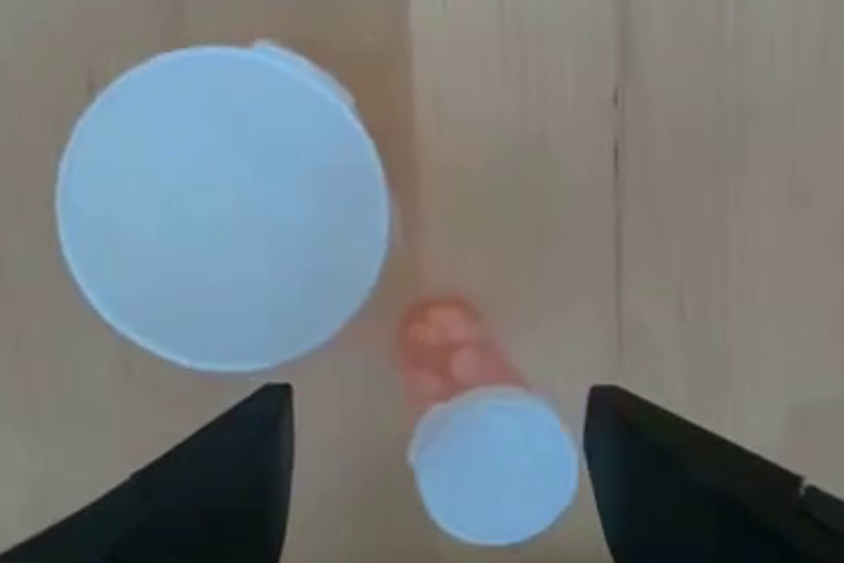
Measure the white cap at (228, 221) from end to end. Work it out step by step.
Physical span ≈ 4.3 cm
Opposite edges: (148, 61), (296, 355)
Span in pixels = √((296 - 148)² + (355 - 61)²) = 329 px
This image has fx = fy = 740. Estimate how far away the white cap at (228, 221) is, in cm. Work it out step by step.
Distance from the camera = focal length × physical span / span in pixels = 740 × 4.3 / 329 = 9.7 cm
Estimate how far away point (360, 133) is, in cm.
9.7
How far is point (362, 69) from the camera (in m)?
0.159
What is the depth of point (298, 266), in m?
0.100
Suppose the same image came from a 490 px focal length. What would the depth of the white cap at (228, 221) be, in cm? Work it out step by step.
Distance from the camera = focal length × physical span / span in pixels = 490 × 4.3 / 329 = 6.4 cm
